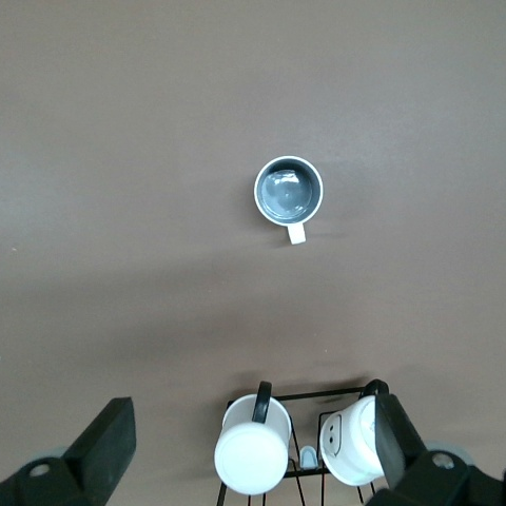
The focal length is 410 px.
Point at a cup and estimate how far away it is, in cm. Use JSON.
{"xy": [252, 447], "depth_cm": 46.6}
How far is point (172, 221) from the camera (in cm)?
59.0
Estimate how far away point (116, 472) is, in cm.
13.4
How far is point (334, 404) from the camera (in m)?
0.625
